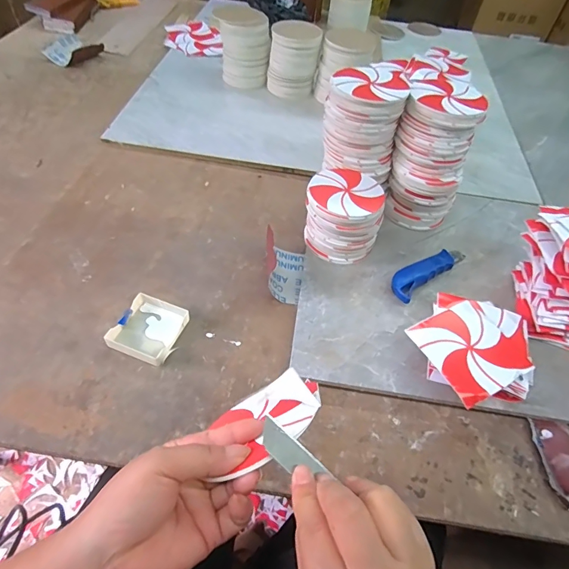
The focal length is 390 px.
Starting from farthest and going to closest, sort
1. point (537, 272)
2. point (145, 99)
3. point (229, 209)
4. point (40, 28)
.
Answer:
1. point (40, 28)
2. point (145, 99)
3. point (229, 209)
4. point (537, 272)

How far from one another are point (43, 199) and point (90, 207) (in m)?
0.08

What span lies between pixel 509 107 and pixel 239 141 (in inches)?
24.36

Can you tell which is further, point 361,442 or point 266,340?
point 266,340

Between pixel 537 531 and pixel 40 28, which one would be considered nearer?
pixel 537 531

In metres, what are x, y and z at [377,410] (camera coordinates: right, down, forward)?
(0.105, 0.141, 0.444)

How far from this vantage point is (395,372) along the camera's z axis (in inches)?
17.88

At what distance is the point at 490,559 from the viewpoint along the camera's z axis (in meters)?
0.83

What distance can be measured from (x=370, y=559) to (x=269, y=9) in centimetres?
106.3

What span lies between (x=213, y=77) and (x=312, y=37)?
0.24m

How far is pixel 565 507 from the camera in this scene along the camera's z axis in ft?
1.27

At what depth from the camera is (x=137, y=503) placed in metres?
0.21

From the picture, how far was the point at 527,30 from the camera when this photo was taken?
2235 millimetres

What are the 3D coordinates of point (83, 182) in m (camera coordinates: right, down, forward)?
(-0.328, -0.167, 0.643)

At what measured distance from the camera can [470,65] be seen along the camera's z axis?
39.68 inches

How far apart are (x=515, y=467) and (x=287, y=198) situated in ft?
1.58

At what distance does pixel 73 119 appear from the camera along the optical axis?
74.9 cm

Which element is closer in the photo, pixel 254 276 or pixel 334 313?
pixel 334 313

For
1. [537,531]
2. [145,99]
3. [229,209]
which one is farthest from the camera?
[145,99]

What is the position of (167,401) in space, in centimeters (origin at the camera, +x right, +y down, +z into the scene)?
(-12.9, 12.8, 43.3)

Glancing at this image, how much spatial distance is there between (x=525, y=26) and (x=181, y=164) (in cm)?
251.0

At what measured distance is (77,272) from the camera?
1.719 ft

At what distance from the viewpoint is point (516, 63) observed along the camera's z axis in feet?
3.44
